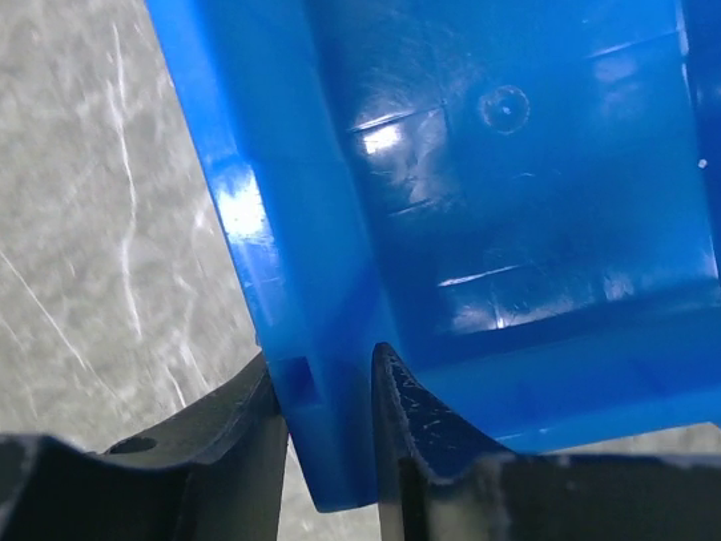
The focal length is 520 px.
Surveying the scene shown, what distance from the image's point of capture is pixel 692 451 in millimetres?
215

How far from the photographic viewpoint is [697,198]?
0.19 m

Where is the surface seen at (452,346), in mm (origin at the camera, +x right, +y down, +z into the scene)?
(38, 31, 211)

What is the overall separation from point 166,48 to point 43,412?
0.707ft

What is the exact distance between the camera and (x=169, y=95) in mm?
212

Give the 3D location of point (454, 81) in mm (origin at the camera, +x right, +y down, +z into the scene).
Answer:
(35, -70, 195)

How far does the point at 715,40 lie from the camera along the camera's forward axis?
17.6 centimetres

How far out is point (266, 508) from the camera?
10.0 cm

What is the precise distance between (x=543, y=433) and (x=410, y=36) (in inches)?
5.71

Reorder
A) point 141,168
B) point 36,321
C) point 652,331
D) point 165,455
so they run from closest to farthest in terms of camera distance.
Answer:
point 165,455, point 652,331, point 141,168, point 36,321

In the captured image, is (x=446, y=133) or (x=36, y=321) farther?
(x=36, y=321)

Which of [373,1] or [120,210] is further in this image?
[120,210]

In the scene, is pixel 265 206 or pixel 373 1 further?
pixel 373 1

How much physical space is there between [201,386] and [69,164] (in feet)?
0.37

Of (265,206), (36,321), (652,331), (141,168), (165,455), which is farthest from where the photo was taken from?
(36,321)

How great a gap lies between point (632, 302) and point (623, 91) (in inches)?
3.09

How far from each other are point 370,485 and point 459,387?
0.241 ft

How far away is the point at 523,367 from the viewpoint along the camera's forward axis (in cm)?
19.3

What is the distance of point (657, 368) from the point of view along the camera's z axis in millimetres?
167

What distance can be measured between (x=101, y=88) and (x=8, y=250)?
8.8cm

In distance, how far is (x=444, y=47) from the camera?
19.3 cm

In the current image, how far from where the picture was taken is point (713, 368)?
159 millimetres

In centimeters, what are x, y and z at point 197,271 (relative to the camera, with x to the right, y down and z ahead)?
(-7.1, 0.1, 22.6)
